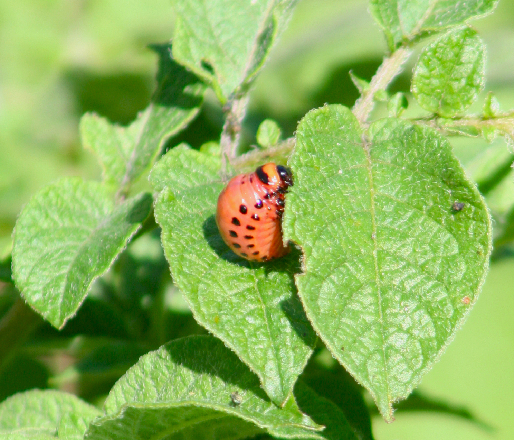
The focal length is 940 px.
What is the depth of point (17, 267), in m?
0.106
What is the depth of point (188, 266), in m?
0.096
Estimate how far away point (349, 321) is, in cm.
9.1
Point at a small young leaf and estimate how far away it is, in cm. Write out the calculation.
Pixel: (383, 244)
Edges: (349, 110), (390, 419)
Apparent size = sqrt((390 - 349)**2 + (419 - 110)**2) = 312 px
True size ~ 3.1 cm
Depth = focal length * true size / apparent size = 940 * 3.1 / 312 = 9.3 cm
